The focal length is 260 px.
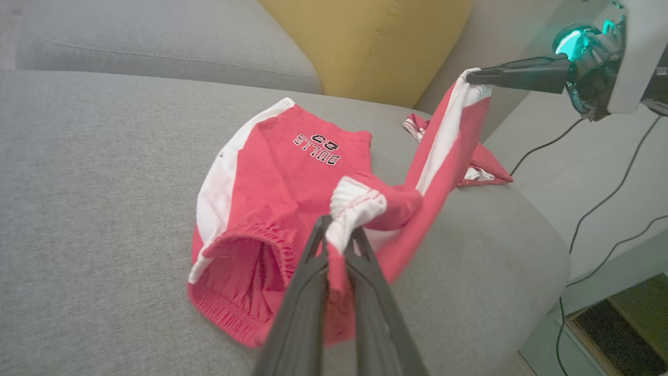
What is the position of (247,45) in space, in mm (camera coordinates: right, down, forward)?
(-186, -307, 570)

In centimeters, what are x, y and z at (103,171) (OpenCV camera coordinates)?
(-18.7, -1.3, 20.8)

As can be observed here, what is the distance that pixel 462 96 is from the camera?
0.778 ft

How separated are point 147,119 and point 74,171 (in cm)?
9.2

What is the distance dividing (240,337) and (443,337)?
189 mm

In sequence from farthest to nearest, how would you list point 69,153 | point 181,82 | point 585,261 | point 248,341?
point 585,261, point 181,82, point 69,153, point 248,341

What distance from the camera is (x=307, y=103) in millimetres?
440

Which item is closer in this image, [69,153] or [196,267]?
[196,267]

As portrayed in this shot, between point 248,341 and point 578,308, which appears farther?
point 578,308

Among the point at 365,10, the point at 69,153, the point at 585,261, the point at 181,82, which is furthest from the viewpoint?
the point at 585,261

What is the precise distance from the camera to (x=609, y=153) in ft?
2.16

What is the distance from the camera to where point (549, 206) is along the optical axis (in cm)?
76.9

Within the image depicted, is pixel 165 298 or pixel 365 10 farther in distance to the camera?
pixel 365 10

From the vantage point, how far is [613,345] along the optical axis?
54.9cm

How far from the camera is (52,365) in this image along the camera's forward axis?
0.12 metres

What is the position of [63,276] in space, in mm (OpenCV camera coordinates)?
(-166, 54, 151)

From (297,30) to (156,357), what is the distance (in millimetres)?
870

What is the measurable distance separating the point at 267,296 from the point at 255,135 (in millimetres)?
172

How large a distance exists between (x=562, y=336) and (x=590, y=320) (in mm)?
76

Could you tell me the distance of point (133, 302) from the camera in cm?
15.8

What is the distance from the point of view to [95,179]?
20.1 cm

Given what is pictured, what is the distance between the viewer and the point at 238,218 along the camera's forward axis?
208 millimetres

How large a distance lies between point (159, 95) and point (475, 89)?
350 mm
